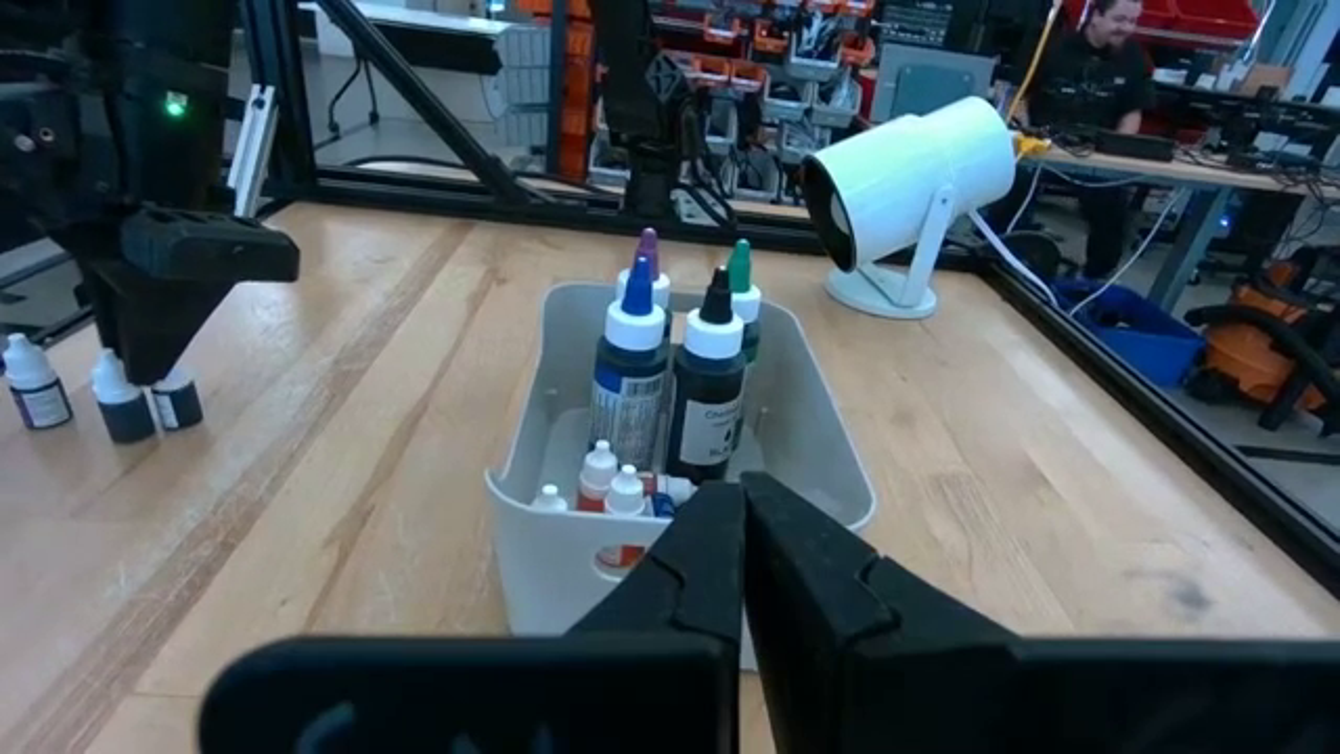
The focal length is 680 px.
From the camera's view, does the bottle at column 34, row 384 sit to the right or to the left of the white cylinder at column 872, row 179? left
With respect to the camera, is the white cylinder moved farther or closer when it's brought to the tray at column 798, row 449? closer
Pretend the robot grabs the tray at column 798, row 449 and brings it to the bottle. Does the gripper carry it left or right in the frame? left
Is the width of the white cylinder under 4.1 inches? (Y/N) Y
